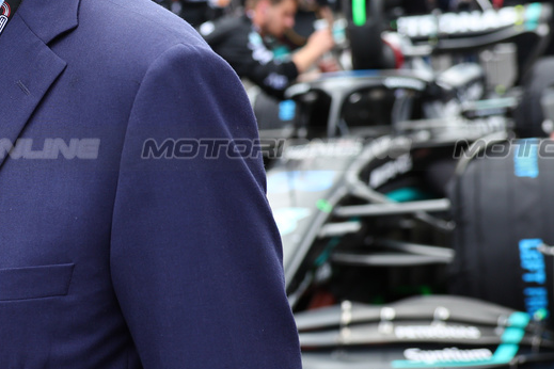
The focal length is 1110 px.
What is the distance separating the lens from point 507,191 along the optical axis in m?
4.02

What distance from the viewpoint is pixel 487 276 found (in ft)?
13.0

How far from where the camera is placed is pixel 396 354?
353cm

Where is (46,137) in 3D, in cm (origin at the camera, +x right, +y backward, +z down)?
(-25, -118, -5)

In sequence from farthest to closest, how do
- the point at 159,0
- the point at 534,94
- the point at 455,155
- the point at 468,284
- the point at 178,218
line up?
the point at 159,0
the point at 534,94
the point at 455,155
the point at 468,284
the point at 178,218

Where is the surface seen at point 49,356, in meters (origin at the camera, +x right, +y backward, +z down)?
(-0.23, -1.14, 0.18)

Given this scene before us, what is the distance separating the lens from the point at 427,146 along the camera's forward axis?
4.99 meters

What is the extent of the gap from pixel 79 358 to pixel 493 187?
3054 millimetres

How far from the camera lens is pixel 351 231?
14.4ft

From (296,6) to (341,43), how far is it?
350 cm

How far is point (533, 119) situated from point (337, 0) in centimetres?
1214

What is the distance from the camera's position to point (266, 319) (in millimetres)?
1168

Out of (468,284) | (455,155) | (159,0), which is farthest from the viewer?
(159,0)

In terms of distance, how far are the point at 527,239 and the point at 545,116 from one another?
223 centimetres

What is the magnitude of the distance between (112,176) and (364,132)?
151 inches

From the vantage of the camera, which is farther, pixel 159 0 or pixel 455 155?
pixel 159 0

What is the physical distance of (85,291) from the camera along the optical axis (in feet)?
3.72

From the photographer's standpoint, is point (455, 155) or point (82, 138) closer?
point (82, 138)

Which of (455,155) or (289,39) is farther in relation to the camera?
(289,39)

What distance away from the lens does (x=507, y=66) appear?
1445cm

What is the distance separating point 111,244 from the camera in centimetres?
112

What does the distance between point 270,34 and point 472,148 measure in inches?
119

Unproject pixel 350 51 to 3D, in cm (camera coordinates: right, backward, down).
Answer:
(40, -622, -73)
